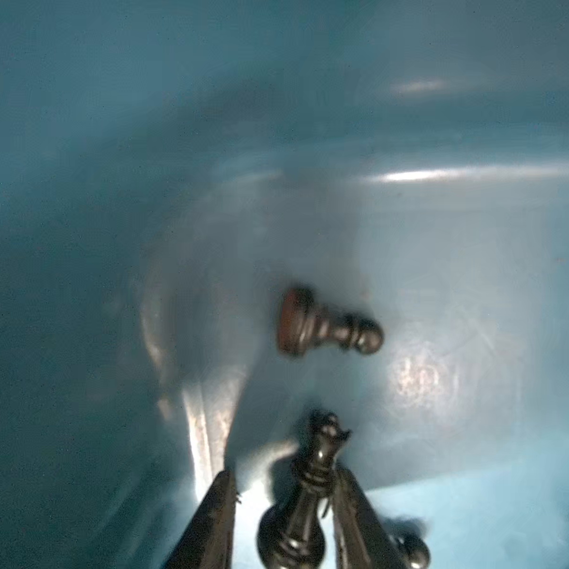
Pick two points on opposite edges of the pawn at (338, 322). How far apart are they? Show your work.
Physical size ≈ 2.5 cm
Edges: (279, 322), (375, 322)
Size in pixels = 375 − 279 = 96 px
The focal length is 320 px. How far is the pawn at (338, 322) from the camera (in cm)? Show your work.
Distance = focal length × physical size / size in pixels = 320 × 2.5 / 96 = 8.3 cm
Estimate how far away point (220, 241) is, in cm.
8.0
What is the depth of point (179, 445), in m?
0.095
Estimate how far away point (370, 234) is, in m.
0.077
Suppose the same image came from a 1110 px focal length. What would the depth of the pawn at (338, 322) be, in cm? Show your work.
Distance = focal length × physical size / size in pixels = 1110 × 2.5 / 96 = 28.9 cm
